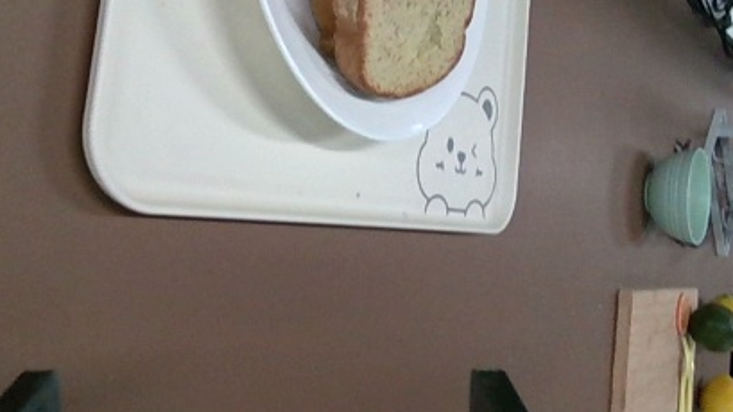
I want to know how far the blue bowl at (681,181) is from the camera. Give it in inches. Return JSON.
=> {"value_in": 32.7}
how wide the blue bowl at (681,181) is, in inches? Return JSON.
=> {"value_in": 3.3}
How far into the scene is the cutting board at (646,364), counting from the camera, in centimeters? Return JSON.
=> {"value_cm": 82.8}
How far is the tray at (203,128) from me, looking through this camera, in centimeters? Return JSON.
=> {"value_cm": 31.7}
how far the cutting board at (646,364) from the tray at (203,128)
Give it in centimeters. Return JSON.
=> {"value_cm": 74.0}
